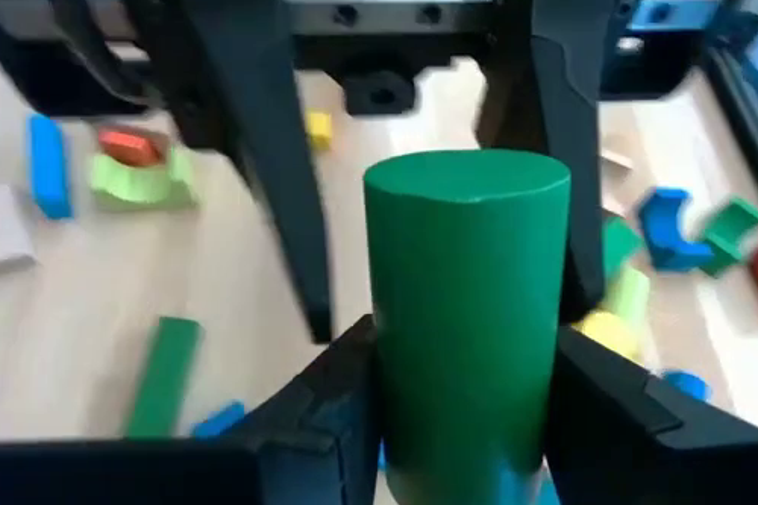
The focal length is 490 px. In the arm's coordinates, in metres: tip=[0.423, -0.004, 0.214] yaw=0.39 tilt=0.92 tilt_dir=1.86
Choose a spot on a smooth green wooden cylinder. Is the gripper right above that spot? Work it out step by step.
Smooth green wooden cylinder: pixel (466, 328)
Where the gripper would land: (446, 339)
Error right in the picture ≈ -0.005 m, after correcting for the viewing angle (in raw pixels, the point is right of the landing spot)
Error up in the picture ≈ -0.012 m, after correcting for the viewing angle (in raw pixels, the point is above the landing spot)
Picture right, in the arm's axes = (cos(yaw), sin(yaw)) = (cos(0.39), sin(0.39)) = (0.925, 0.380)
Picture up, in the arm's axes = (-sin(yaw), cos(yaw)) = (-0.380, 0.925)
Move = error right * picture right + error up * picture up = -0.005 * (0.925, 0.380) + (-0.012) * (-0.380, 0.925) = (0.000, -0.013) m
New position = tip + move = (0.423, -0.004) + (0.000, -0.013) = (0.423, -0.017) m
Distance to move = sqrt(0.000^2 + (-0.013)^2) = 0.013 m
Lined up (within 0.02 m)? 0.013 < 0.02, so yes
